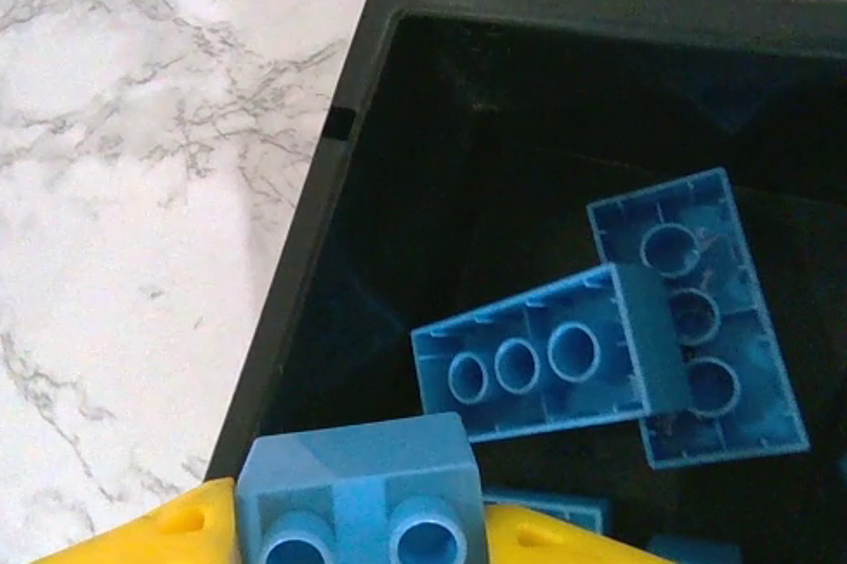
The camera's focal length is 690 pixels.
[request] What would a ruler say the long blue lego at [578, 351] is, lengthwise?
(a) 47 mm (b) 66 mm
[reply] (b)
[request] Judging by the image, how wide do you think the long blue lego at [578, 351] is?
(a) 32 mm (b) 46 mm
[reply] (a)
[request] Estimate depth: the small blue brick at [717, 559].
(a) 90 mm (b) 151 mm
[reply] (b)
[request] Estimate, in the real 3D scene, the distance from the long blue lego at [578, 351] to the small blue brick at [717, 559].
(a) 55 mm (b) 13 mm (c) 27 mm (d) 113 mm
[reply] (a)
